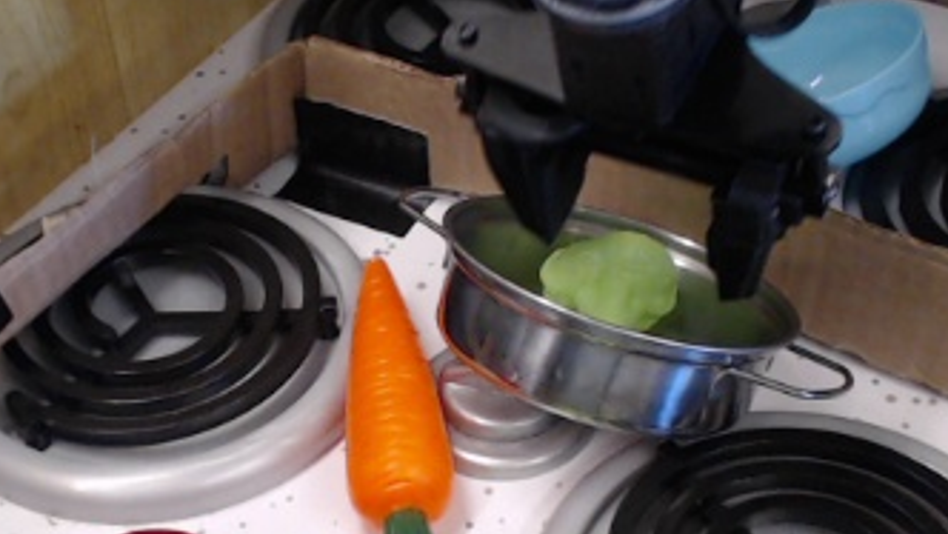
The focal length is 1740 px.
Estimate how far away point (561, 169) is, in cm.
47.2
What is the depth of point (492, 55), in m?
0.43
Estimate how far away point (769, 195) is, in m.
0.41
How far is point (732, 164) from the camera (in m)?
0.43
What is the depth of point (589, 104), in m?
0.42
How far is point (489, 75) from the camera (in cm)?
45.0
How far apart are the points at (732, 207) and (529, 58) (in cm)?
6.3
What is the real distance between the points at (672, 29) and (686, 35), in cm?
1.1
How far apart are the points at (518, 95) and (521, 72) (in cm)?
1.3
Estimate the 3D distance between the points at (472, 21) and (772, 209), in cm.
9.0
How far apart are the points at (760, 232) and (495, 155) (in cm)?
7.4
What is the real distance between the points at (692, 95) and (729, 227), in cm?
3.4
